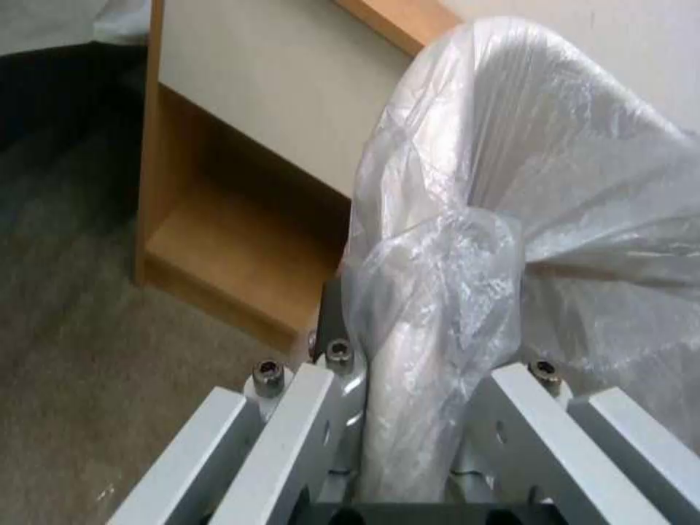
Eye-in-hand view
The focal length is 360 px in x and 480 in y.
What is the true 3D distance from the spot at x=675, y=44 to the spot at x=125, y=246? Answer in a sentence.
The straight-line distance between the spot at x=675, y=44 and the spot at x=125, y=246 is 98.0cm.
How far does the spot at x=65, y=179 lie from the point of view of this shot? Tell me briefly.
The camera is separated from the spot at x=65, y=179 by 62.8cm.
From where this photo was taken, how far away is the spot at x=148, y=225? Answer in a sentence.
The camera sees the spot at x=148, y=225 at a depth of 54.5cm.
